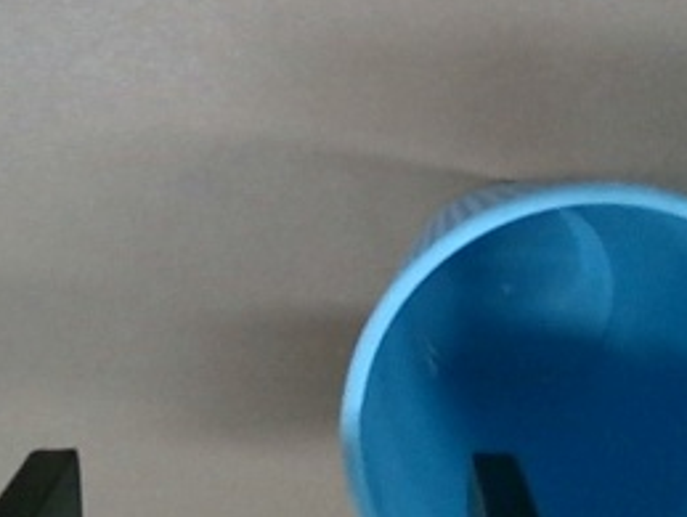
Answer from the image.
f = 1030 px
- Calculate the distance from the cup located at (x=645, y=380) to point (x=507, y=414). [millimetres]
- Approx. 38 millimetres
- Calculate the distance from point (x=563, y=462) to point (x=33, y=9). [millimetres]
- Approx. 171 millimetres
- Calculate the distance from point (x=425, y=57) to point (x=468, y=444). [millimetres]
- Approx. 97 millimetres
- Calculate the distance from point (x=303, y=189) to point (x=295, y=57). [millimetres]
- Approx. 34 millimetres
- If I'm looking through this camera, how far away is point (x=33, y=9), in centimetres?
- Approx. 25.7 centimetres
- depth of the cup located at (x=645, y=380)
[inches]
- Approx. 9.6 inches
